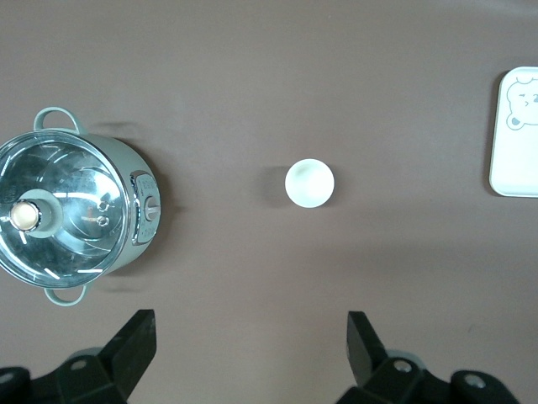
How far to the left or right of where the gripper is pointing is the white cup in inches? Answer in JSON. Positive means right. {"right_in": 2.9}
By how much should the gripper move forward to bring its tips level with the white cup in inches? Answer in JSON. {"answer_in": 16.0}
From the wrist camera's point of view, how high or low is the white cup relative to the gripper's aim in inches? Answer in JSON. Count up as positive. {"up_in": 2.9}
